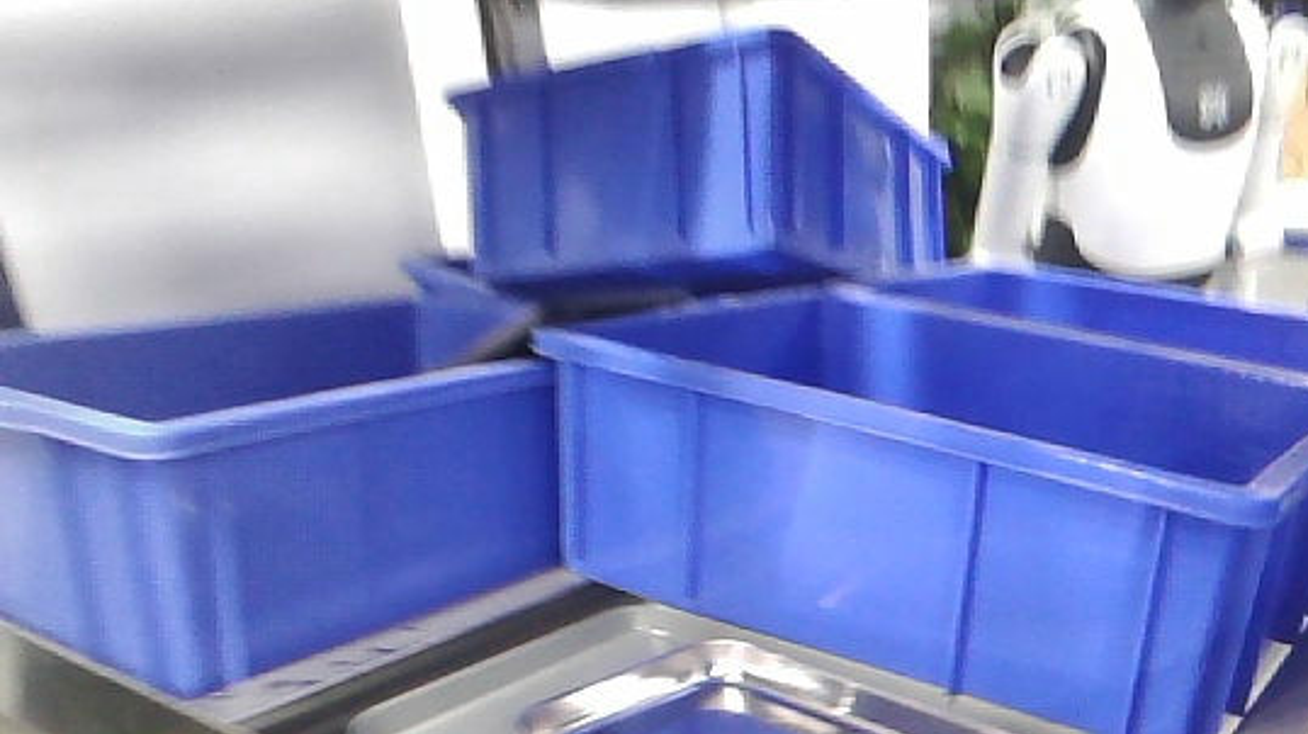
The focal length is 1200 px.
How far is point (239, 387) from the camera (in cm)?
101.2
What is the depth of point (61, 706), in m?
0.713
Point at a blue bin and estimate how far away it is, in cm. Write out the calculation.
Position in the image: (725, 159)
Endpoints: (692, 45), (714, 284)
Apparent size = √((714 - 692)² + (284 - 45)²) = 240 px
Real size ≈ 19.2 cm
Distance from the camera = focal length × real size / apparent size = 1200 × 19.2 / 240 = 96.0 cm
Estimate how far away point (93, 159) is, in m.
1.109
